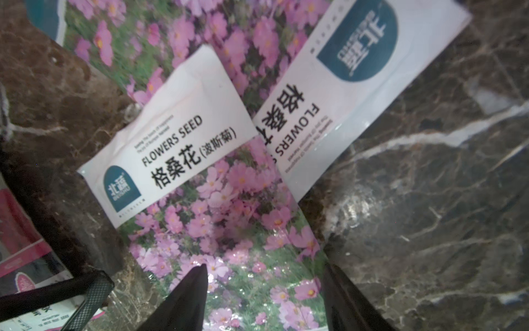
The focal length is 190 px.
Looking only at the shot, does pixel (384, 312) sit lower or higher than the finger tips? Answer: lower
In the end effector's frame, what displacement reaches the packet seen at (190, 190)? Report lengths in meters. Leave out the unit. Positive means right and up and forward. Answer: -0.039, 0.034, 0.022
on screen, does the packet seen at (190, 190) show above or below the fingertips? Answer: above
